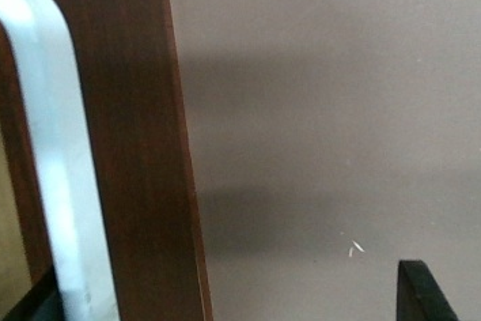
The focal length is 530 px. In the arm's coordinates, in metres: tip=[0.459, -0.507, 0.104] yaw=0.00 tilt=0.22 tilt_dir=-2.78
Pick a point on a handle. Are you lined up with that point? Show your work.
Handle: pixel (30, 15)
Where the gripper would land: (299, 173)
Error right in the picture ~ -0.032 m
Error up in the picture ~ 0.086 m
Picture right, in the arm's axes = (cos(yaw), sin(yaw)) = (cos(0.00), sin(0.00)) = (1.000, 0.000)
Picture up, in the arm's axes = (-sin(yaw), cos(yaw)) = (0.000, 1.000)
Move = error right * picture right + error up * picture up = -0.032 * (1.000, 0.000) + 0.086 * (0.000, 1.000) = (-0.032, 0.086) m
Goal = tip + move = (0.459, -0.507) + (-0.032, 0.086) = (0.427, -0.421) m
Length of the move = sqrt((-0.032)**2 + 0.086**2) = 0.092 m
Lined up (within 0.02 m)? 0.092 >= 0.02, so no
